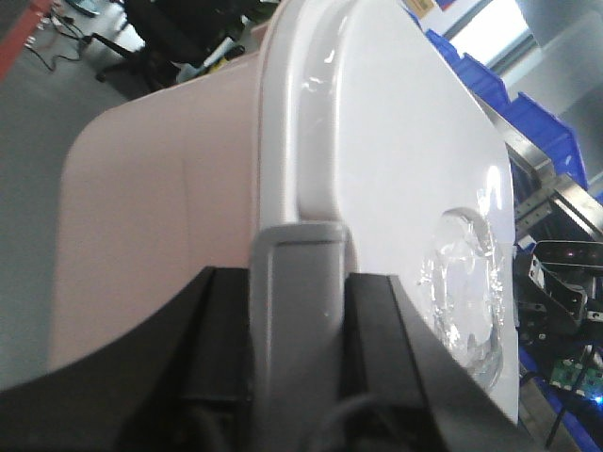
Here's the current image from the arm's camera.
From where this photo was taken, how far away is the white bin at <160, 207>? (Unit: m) 0.308 m
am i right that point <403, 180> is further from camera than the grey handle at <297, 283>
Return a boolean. True
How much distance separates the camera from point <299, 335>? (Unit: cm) 9.3 cm
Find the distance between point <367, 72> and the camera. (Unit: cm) 20.7 cm
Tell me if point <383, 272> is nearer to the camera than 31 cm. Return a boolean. True
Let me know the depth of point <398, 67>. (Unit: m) 0.213 m
